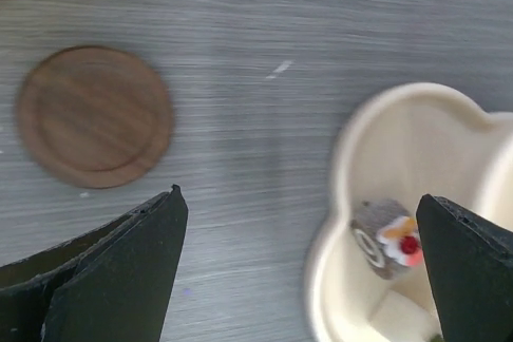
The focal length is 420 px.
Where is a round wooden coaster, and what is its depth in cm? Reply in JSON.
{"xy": [95, 115], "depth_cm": 25.9}
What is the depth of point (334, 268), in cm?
32.0
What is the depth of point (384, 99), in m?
0.32
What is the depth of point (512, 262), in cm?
8.4
